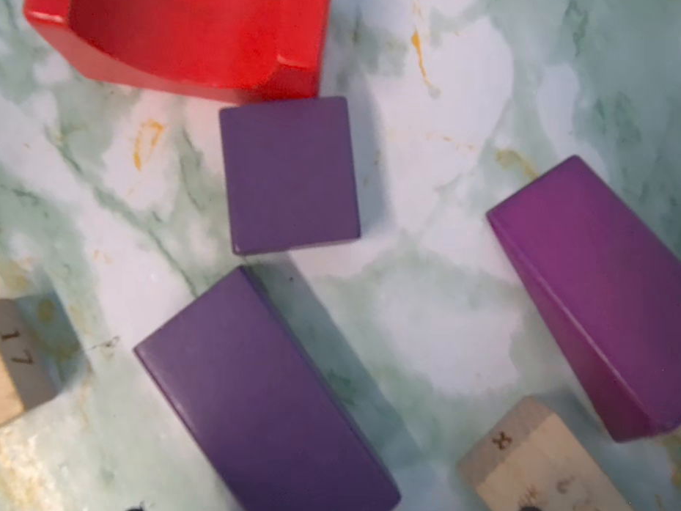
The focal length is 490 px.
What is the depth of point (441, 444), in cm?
12.6
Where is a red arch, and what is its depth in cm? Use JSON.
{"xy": [172, 0], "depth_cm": 11.1}
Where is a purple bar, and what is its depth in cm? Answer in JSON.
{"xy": [265, 423], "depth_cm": 10.9}
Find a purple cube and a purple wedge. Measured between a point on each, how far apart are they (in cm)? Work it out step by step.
Purple cube: pixel (289, 174), depth ≈ 11.0 cm
Purple wedge: pixel (622, 297), depth ≈ 11.6 cm
Difference across the image ≈ 8.2 cm
Depth difference = 11.6 - 11.0 = 0.6 cm
Total distance = sqrt(difference across the image^2 + depth difference^2) = sqrt(8.2^2 + 0.6^2) = 8.2 cm
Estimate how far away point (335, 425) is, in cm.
11.0
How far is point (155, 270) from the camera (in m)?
0.123
